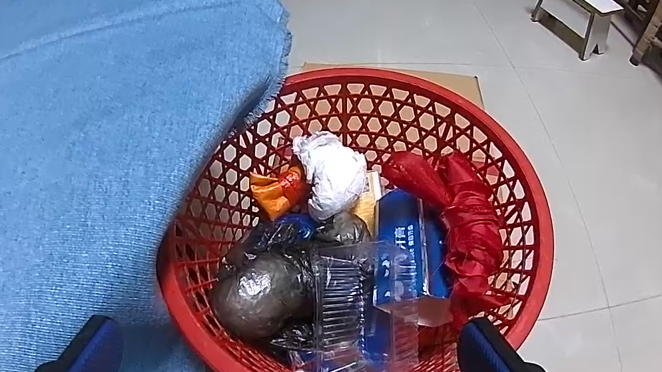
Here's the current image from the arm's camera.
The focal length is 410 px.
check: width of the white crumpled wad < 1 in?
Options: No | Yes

No

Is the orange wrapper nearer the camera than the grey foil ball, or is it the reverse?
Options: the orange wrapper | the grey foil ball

the grey foil ball

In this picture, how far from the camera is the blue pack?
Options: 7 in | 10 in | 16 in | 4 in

10 in

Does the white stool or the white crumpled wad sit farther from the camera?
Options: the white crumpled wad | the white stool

the white stool

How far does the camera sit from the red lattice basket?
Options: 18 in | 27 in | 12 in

12 in

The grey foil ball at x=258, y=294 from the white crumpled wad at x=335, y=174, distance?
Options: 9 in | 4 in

4 in

